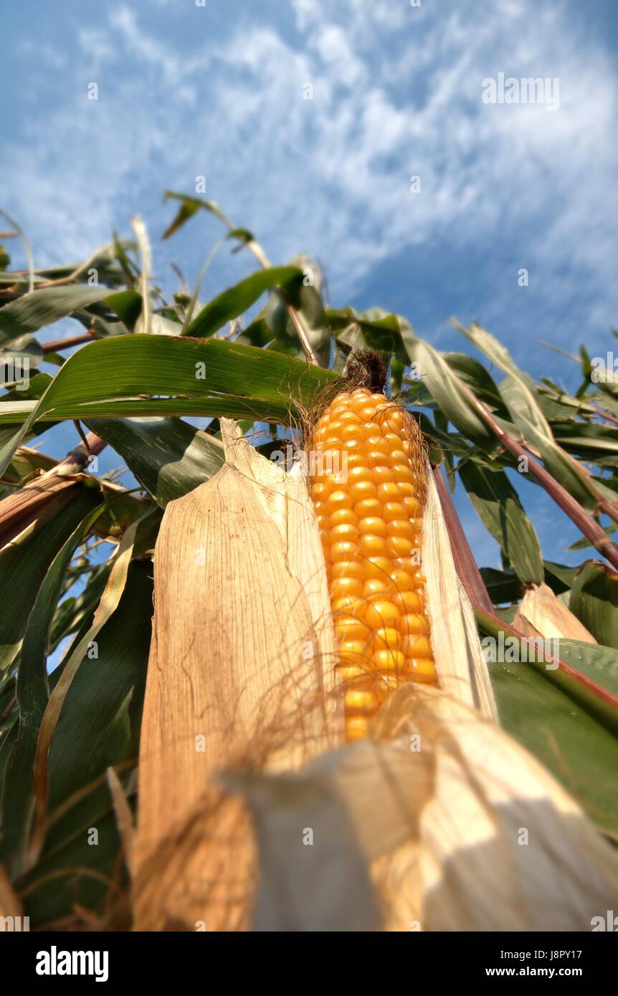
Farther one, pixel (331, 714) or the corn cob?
the corn cob
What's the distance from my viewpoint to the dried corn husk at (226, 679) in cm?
about 22.7 cm
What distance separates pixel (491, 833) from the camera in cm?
about 17.5 cm
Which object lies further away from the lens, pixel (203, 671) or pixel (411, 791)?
pixel (203, 671)
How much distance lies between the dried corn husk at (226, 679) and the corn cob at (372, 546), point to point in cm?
about 8.4 cm
